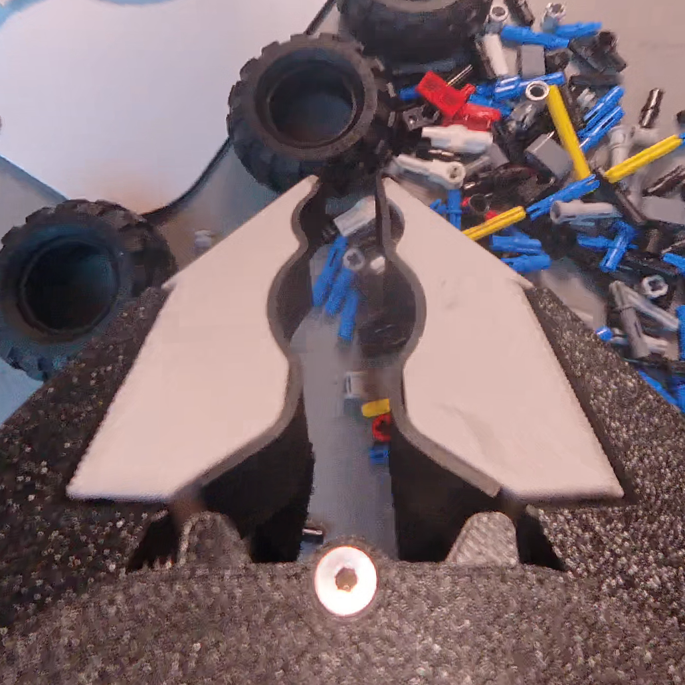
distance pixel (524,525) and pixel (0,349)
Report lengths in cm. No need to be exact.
15 cm
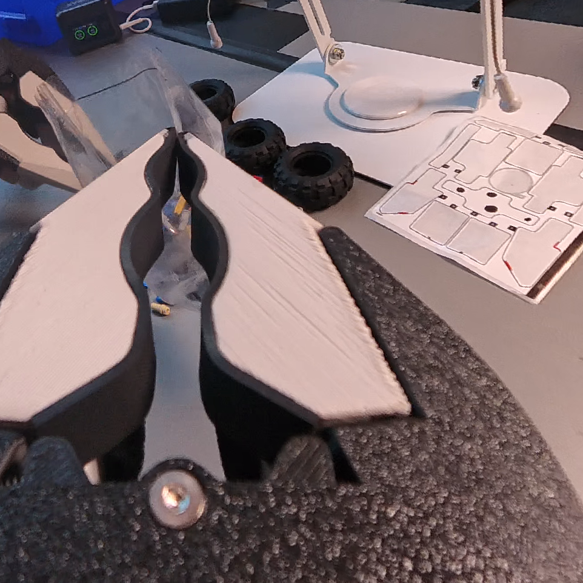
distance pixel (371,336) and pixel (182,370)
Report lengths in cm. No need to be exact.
22 cm
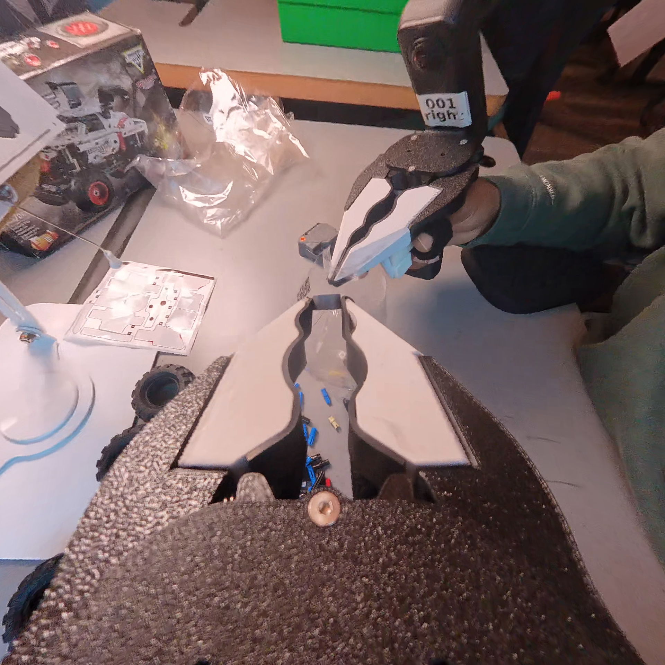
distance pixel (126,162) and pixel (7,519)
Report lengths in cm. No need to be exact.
41 cm
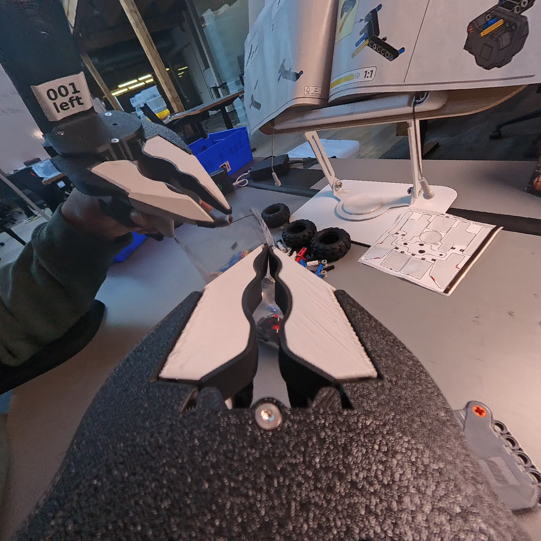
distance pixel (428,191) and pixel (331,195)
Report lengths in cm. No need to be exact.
17 cm
